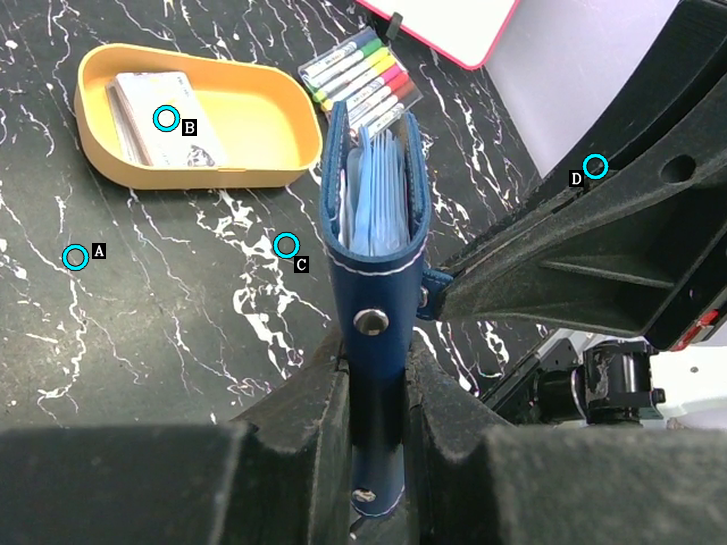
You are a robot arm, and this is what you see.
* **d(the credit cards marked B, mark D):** 34.0 centimetres
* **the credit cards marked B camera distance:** 38.9 centimetres
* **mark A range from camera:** 34.6 centimetres
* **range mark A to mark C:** 16.5 centimetres
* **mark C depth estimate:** 44.7 centimetres
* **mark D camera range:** 14.9 centimetres
